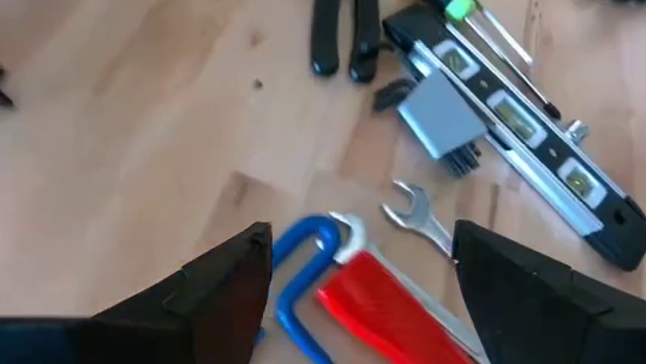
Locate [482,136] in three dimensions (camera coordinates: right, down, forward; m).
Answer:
(0.101, -0.029, 0.243)

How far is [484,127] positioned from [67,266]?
240 mm

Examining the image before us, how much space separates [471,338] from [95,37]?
27.7cm

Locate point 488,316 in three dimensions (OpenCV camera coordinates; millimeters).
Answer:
(37, 30, 87)

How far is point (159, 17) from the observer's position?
0.249m

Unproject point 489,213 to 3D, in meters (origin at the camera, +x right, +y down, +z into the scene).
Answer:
(0.103, 0.019, 0.238)

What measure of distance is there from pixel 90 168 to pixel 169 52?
86mm

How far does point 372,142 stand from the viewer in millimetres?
242

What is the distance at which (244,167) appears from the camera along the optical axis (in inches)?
8.64

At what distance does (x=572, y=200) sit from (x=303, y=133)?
174 mm

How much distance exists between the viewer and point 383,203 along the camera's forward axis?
0.227 meters

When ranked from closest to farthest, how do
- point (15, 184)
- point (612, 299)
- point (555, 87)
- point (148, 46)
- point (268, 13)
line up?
point (612, 299) → point (15, 184) → point (148, 46) → point (268, 13) → point (555, 87)

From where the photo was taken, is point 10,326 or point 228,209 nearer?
point 10,326

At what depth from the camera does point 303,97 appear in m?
0.245

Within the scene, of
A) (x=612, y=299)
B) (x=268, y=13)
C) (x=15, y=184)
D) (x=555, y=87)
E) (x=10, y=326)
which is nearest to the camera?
(x=10, y=326)

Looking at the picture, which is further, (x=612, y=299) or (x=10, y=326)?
(x=612, y=299)

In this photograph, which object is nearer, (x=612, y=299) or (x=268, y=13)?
(x=612, y=299)

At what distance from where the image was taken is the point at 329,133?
0.239 metres

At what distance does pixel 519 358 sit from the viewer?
7.6cm

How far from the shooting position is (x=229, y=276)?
7.3 centimetres

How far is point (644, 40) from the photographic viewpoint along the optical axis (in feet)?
1.126

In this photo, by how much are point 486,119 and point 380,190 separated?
0.090 meters
